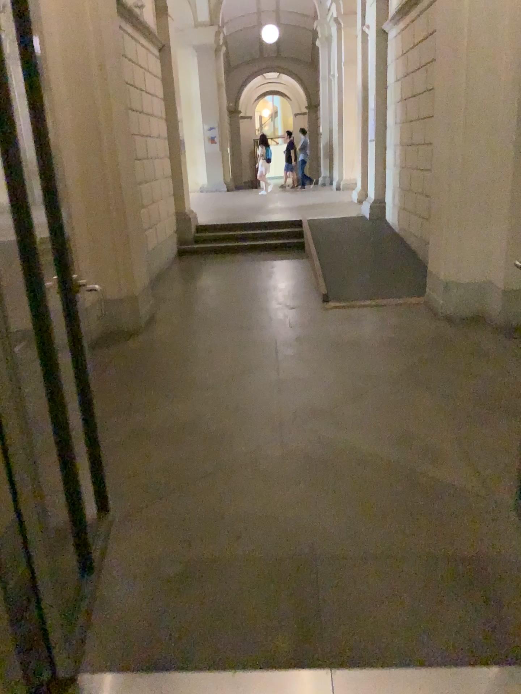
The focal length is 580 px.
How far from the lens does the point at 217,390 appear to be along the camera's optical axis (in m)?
3.80

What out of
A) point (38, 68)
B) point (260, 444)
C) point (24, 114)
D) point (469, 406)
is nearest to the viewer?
point (24, 114)

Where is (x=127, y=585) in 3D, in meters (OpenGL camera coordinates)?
(-0.48, -0.89, -2.09)

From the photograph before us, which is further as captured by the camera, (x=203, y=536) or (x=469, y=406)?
(x=469, y=406)

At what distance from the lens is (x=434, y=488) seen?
8.38 feet

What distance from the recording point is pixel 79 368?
82.3 inches

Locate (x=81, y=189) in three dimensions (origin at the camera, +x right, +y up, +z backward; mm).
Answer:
(-1460, 1228, -4734)

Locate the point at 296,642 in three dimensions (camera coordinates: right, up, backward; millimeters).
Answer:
(113, -944, -1795)

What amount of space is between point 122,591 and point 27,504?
26.6 inches

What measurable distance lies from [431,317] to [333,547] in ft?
10.4

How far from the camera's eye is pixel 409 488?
256 cm

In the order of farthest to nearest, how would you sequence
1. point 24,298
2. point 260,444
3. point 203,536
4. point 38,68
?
point 260,444, point 203,536, point 38,68, point 24,298

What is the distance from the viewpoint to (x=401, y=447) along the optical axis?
2916mm

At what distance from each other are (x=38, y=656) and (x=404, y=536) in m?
1.34

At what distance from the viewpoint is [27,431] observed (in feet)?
5.22

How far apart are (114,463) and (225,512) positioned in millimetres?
751

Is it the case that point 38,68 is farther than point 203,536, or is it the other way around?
point 203,536

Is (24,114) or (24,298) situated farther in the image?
(24,114)

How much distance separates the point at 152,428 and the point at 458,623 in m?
1.98

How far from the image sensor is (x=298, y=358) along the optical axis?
14.0ft

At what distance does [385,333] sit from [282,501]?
2.42 meters

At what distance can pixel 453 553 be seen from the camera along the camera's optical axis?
7.04 ft

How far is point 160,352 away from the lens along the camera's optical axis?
453 cm
